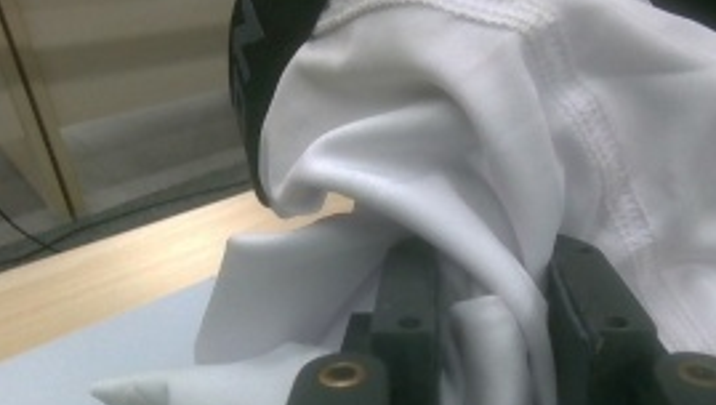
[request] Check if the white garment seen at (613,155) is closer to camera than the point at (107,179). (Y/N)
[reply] Y.
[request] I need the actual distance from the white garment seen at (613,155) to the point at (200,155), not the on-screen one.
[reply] 1707 mm.
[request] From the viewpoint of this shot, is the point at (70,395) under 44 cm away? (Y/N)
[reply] Y.
